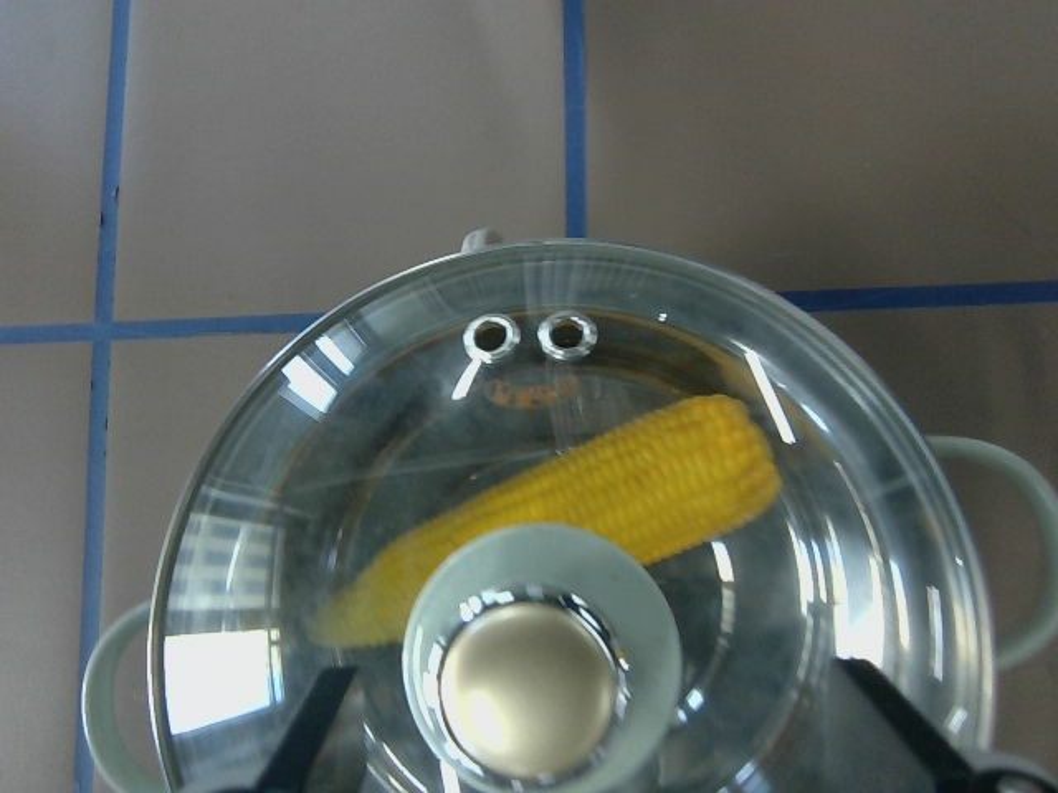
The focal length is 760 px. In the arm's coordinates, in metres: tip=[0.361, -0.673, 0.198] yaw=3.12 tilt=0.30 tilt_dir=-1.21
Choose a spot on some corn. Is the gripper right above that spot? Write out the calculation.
Corn: at (678, 478)
Where the gripper would land: (591, 673)
Error right in the picture ≈ 0.026 m
Error up in the picture ≈ 0.048 m
Picture right, in the arm's axes = (cos(yaw), sin(yaw)) = (cos(3.12), sin(3.12)) = (-1.000, 0.022)
Picture up, in the arm's axes = (-sin(yaw), cos(yaw)) = (-0.022, -1.000)
Move = error right × picture right + error up × picture up = 0.026 × (-1.000, 0.022) + 0.048 × (-0.022, -1.000) = (-0.027, -0.047) m
New position = tip + move = (0.361, -0.673) + (-0.027, -0.047) = (0.334, -0.720) m
Distance to move = √((-0.027)² + (-0.047)²) = 0.054 m
Lined up (within 0.02 m)? 0.054 ≥ 0.02, so no
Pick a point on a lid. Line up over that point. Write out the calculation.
Lid: at (424, 441)
Where the gripper would land: (591, 673)
Error right in the picture ≈ -0.068 m
Error up in the picture ≈ 0.066 m
Picture right, in the arm's axes = (cos(yaw), sin(yaw)) = (cos(3.12), sin(3.12)) = (-1.000, 0.022)
Picture up, in the arm's axes = (-sin(yaw), cos(yaw)) = (-0.022, -1.000)
Move = error right × picture right + error up × picture up = -0.068 × (-1.000, 0.022) + 0.066 × (-0.022, -1.000) = (0.067, -0.067) m
New position = tip + move = (0.361, -0.673) + (0.067, -0.067) = (0.428, -0.740) m
Distance to move = √(0.067² + (-0.067)²) = 0.095 m
Lined up to begin with (within 0.02 m)? 0.095 ≥ 0.02, so no
